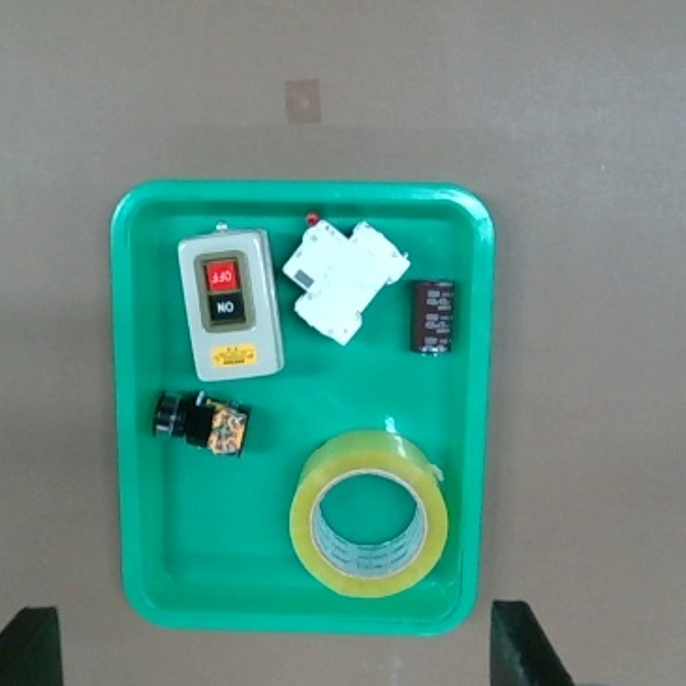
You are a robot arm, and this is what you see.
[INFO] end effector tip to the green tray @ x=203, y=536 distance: 17 inches
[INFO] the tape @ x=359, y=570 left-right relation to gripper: Right
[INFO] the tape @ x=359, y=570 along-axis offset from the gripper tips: 14 inches
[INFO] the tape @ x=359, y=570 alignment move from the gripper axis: Right: 1 inch, down: 5 inches
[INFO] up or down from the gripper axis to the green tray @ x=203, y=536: Down
